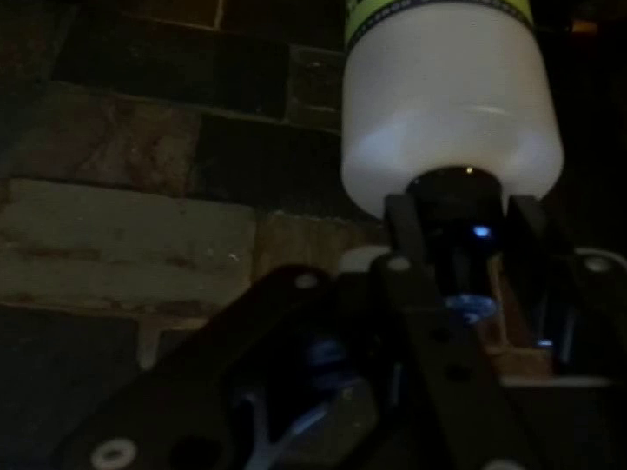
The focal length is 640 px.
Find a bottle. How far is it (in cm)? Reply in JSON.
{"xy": [447, 107], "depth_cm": 16.3}
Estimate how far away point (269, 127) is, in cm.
28.1
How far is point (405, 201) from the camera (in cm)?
16.1
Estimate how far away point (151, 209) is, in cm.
24.6
